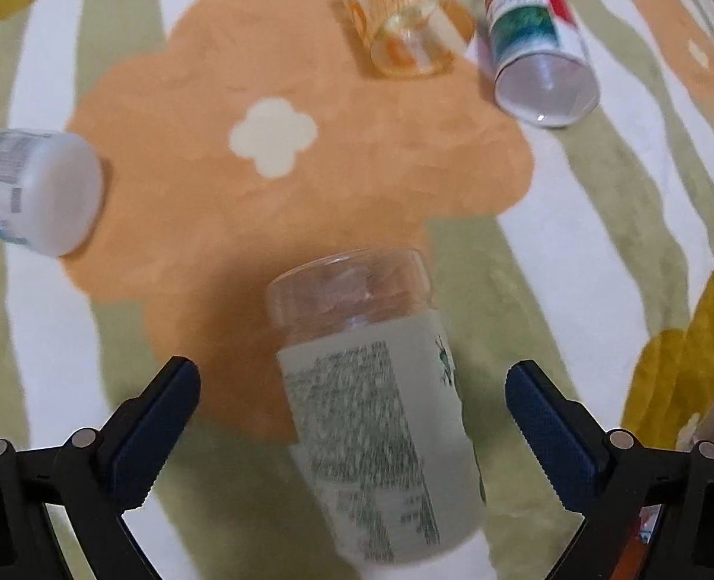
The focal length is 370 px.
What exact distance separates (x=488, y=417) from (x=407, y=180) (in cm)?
11.9

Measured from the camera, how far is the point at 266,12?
0.19 m

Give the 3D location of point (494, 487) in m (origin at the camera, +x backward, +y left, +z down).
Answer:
(-0.150, -0.065, 0.095)

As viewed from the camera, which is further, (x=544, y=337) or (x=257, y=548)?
(x=544, y=337)

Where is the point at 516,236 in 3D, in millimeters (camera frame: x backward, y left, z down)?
(-173, -81, -27)

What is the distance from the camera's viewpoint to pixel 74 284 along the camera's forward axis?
0.480ft

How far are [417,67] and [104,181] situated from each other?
0.19m

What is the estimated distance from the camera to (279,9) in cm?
19.2

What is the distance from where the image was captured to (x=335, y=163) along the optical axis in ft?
0.56

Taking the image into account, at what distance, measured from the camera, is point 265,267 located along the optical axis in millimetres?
158

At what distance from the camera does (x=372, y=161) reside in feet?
0.57

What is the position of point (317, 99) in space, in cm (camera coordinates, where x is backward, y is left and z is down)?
(-17.8, 2.1, -10.2)

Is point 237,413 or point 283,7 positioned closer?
point 237,413

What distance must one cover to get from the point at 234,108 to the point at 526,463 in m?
0.24

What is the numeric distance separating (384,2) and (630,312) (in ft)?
0.75

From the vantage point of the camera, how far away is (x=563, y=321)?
16.8 centimetres

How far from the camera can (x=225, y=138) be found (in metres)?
0.17

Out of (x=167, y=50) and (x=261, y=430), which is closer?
(x=261, y=430)

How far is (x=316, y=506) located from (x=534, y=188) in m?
0.19

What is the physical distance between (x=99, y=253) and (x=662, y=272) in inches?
13.17

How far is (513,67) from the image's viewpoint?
0.17 metres
